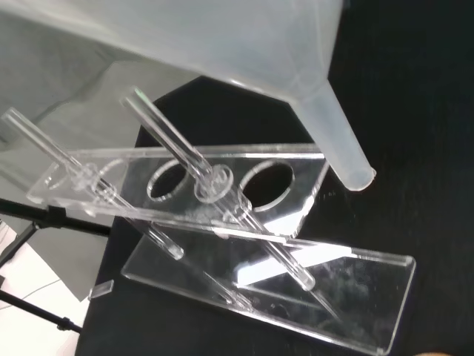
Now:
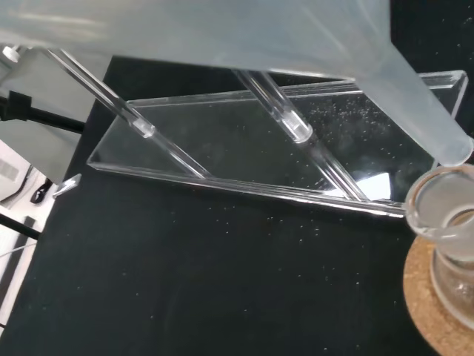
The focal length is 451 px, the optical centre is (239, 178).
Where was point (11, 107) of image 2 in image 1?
[50, 217]
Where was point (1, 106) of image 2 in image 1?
[41, 216]
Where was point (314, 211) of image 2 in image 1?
[320, 346]
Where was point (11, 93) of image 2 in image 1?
[50, 205]
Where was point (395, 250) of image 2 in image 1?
out of view
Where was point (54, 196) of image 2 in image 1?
[89, 298]
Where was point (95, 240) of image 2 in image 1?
[138, 346]
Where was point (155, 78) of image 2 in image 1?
hidden
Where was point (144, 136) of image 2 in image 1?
[175, 257]
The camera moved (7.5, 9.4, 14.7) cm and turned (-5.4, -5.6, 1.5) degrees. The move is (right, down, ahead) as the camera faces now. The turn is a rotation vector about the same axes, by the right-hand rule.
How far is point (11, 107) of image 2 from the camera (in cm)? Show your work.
In image 1: (50, 217)
Lens distortion: small
With the camera's turn undone = (50, 217) rotated by (5.4, 5.6, -1.5) degrees = (101, 178)
Parallax in x = 101 - 11 = 90 px
Pixels from centre = 101 - 239 = -138 px
Depth = (focal length × move right - pixels from centre × move ahead) / parallax = (451 × 7.5 - (-138) × 14.7) / 90 = (3382.5 - (-2028.6)) / 90 = 5411.1 / 90 = 60.1 cm
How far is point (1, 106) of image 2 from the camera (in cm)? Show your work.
In image 1: (41, 216)
Lens distortion: small
With the camera's turn undone = (41, 216) rotated by (5.4, 5.6, -1.5) degrees = (93, 177)
Parallax in x = 93 - 1 = 92 px
Pixels from centre = 93 - 239 = -146 px
Depth = (focal length × move right - pixels from centre × move ahead) / parallax = (451 × 7.5 - (-146) × 14.7) / 92 = (3382.5 - (-2146.2)) / 92 = 5528.7 / 92 = 60.1 cm
